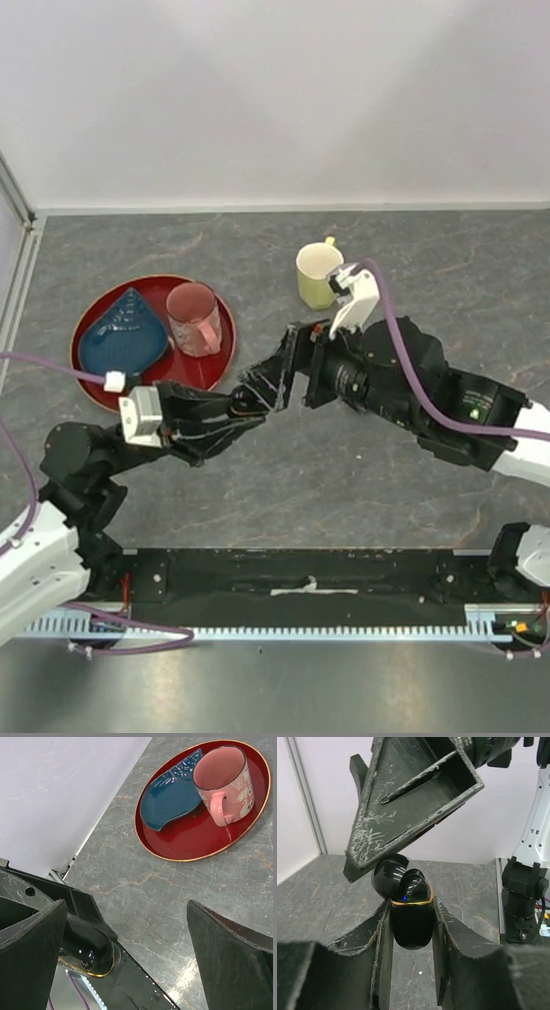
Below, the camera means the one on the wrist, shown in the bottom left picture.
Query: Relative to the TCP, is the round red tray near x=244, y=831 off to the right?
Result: Yes
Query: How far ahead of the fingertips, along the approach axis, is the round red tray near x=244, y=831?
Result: About 23.8 cm
